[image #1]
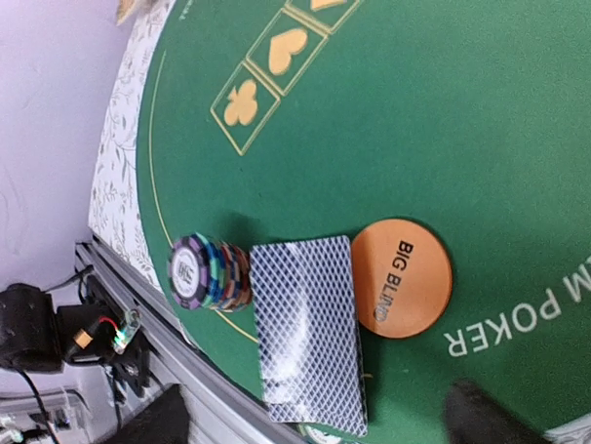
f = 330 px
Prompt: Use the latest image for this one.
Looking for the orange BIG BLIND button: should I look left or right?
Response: Right

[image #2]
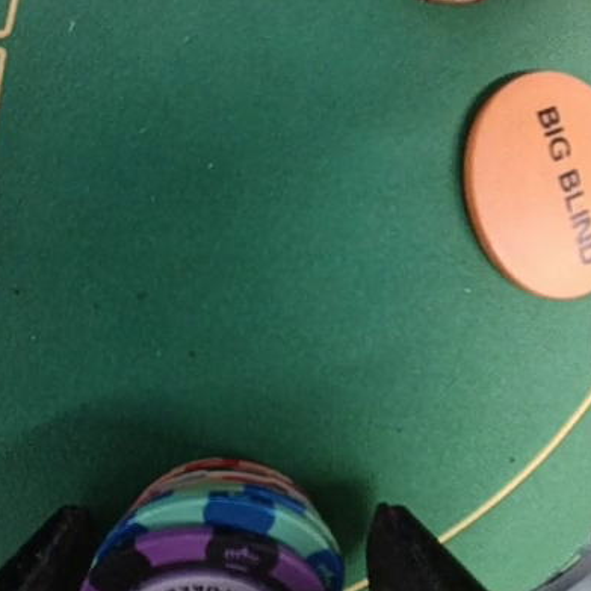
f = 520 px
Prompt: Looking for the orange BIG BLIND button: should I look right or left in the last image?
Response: Right

